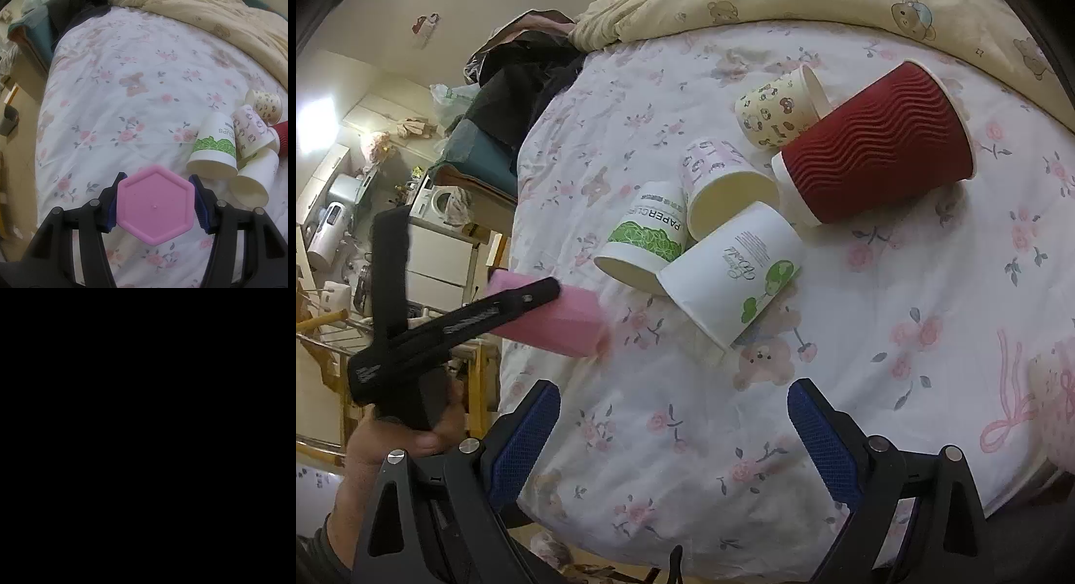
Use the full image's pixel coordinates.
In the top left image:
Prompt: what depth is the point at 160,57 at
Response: ~27.0cm

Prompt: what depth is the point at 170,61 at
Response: ~26.5cm

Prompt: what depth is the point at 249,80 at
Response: ~23.4cm

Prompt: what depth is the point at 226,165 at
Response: ~13.1cm

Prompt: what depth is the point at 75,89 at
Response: ~23.9cm

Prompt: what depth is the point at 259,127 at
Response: ~14.2cm

